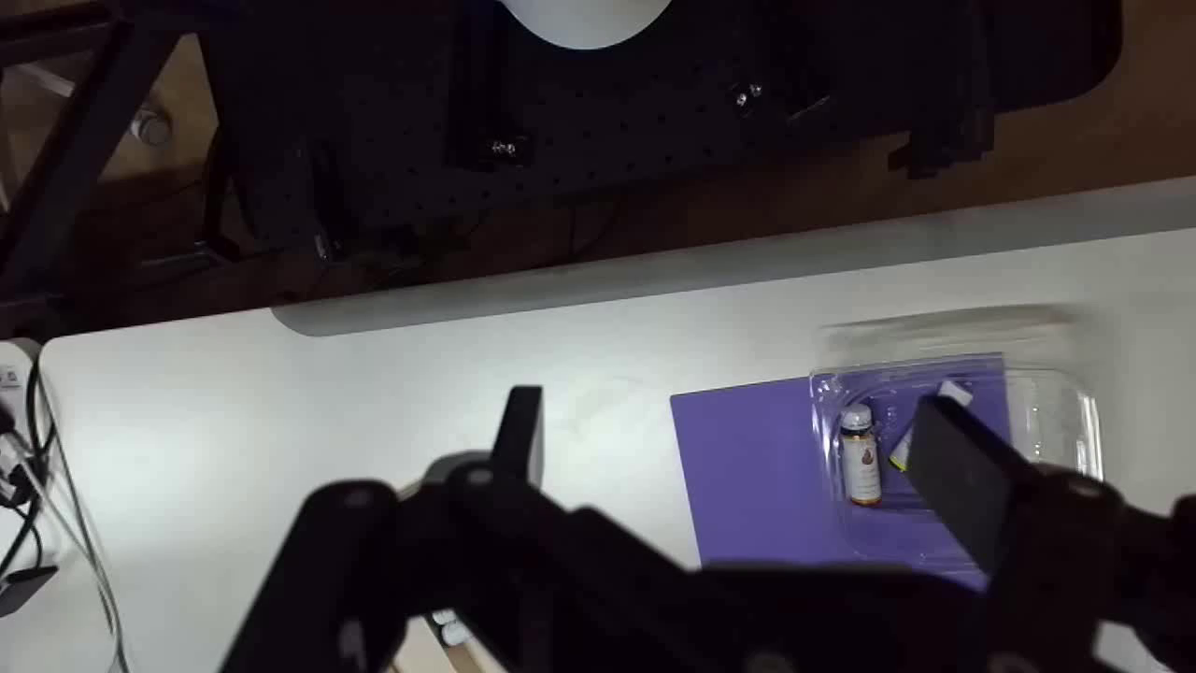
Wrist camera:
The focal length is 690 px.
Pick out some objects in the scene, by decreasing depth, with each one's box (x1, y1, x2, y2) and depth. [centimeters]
1. purple mat: [672, 373, 1009, 585]; 59.7 cm
2. white bottle: [841, 404, 881, 506]; 56.1 cm
3. clear plastic container: [810, 307, 1103, 575]; 53.2 cm

